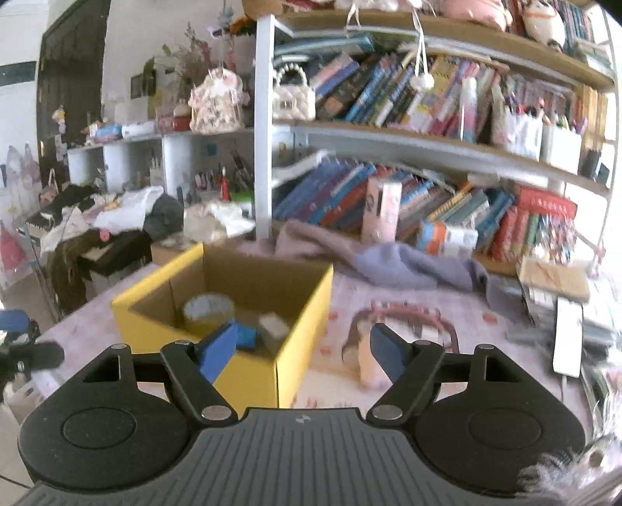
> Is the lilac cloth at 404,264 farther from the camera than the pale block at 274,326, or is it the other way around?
lilac cloth
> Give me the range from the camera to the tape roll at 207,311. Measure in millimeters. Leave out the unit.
454
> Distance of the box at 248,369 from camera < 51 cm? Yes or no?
yes
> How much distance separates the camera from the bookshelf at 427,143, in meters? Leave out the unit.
0.601
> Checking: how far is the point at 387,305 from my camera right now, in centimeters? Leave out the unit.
54.6
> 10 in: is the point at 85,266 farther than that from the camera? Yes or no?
yes
